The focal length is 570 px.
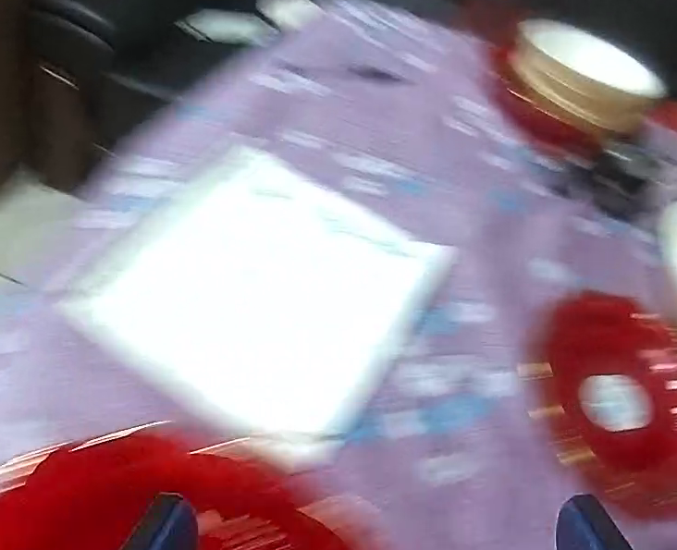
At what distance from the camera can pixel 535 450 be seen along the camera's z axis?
0.307 meters

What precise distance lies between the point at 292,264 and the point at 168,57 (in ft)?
3.331

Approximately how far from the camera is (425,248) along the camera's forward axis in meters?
0.391

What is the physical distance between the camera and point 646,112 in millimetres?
507

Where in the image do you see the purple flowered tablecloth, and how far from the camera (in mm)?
[458,238], 415 mm

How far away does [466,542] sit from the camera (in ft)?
0.855

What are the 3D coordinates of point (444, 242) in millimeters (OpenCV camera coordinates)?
(76, -24, 409)

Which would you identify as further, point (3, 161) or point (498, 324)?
point (3, 161)

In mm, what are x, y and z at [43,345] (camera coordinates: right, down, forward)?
(-161, 34, 279)

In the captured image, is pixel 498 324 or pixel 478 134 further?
pixel 478 134

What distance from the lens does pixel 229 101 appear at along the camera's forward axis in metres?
0.465

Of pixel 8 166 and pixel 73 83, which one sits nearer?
pixel 73 83

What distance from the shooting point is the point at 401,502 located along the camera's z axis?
0.269 metres

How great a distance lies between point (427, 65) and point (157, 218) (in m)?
0.388

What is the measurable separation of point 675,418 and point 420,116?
34.9 centimetres

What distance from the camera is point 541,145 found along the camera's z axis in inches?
21.21

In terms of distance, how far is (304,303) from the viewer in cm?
33.8

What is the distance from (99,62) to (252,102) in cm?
83.1
